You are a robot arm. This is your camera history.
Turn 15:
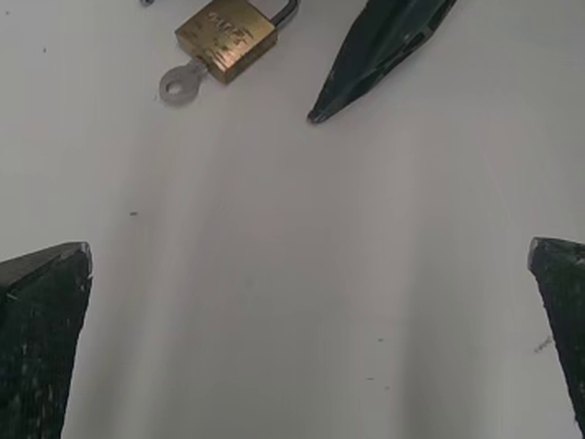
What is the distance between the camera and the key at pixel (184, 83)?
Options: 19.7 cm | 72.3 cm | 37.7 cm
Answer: 19.7 cm
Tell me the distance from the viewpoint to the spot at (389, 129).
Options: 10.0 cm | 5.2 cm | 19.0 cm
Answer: 19.0 cm
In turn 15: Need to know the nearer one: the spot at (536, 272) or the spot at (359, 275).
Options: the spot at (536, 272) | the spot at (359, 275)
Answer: the spot at (536, 272)
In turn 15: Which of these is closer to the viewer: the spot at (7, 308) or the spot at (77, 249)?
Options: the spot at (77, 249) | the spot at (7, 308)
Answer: the spot at (7, 308)
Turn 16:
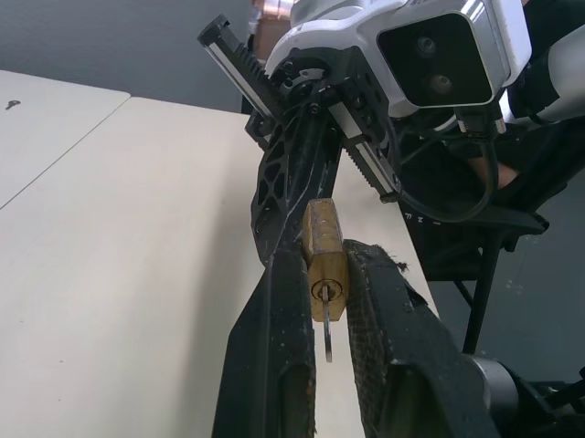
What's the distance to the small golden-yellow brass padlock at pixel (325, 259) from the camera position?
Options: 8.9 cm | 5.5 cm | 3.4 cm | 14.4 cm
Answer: 8.9 cm
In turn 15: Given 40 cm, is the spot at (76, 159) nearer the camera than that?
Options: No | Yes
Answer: Yes
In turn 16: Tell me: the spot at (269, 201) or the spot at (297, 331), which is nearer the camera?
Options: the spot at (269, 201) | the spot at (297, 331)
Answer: the spot at (297, 331)
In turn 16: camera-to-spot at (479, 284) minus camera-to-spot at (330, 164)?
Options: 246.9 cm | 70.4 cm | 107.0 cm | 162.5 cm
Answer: 70.4 cm
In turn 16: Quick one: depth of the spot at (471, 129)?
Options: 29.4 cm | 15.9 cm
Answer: 15.9 cm
